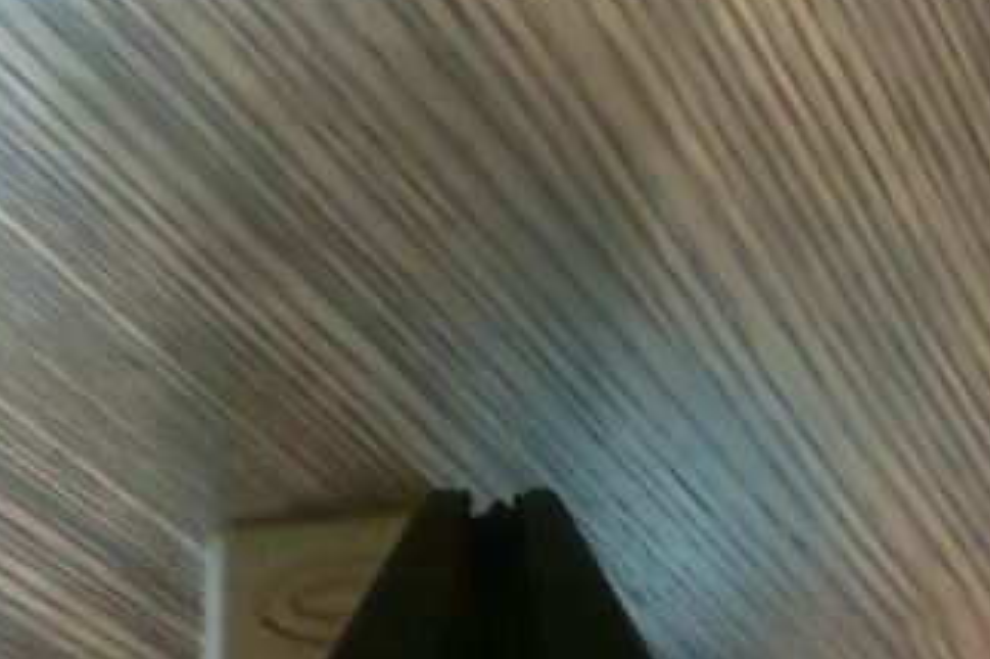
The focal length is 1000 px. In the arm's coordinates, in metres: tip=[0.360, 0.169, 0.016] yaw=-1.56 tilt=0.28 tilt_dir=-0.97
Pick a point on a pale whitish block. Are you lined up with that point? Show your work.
Pale whitish block: pixel (292, 571)
Spot straight below the gripper: (439, 398)
Gap right in the image ≈ -0.019 m
Gap up in the image ≈ -0.017 m
Image right, in the arm's axes = (cos(yaw), sin(yaw)) = (cos(-1.56), sin(-1.56)) = (0.011, -1.000)
Image up, in the arm's axes = (-sin(yaw), cos(yaw)) = (1.000, 0.011)
Move = gap right · image right + gap up · image up = -0.019 · (0.011, -1.000) + (-0.017) · (1.000, 0.011) = (-0.017, 0.019) m
Target = tip + move = (0.360, 0.169) + (-0.017, 0.019) = (0.343, 0.188) m
Length of the move = √((-0.017)² + 0.019²) = 0.025 m
Lined up (within 0.02 m)? 0.025 ≥ 0.02, so no
